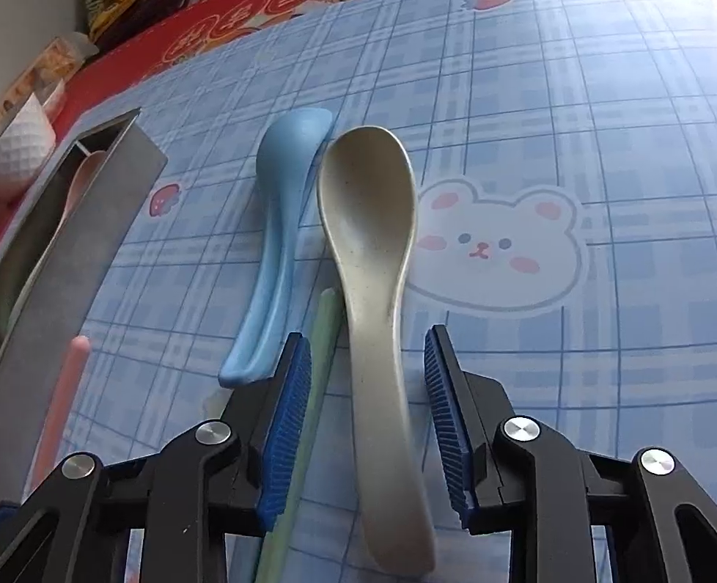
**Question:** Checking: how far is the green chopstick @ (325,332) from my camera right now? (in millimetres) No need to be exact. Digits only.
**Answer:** 145

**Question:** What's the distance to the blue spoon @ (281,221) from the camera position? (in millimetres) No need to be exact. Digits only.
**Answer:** 177

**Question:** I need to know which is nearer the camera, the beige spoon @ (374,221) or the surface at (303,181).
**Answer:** beige spoon @ (374,221)

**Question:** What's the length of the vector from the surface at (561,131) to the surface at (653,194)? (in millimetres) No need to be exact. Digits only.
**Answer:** 45

